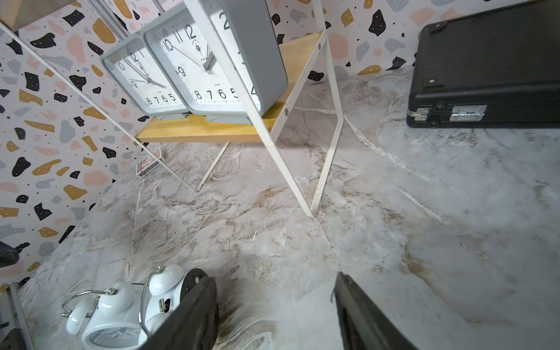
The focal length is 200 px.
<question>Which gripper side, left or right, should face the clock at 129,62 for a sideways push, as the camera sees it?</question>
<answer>left</answer>
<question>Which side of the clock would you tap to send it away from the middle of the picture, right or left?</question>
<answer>right</answer>
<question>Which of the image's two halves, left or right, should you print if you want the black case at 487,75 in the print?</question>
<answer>right</answer>
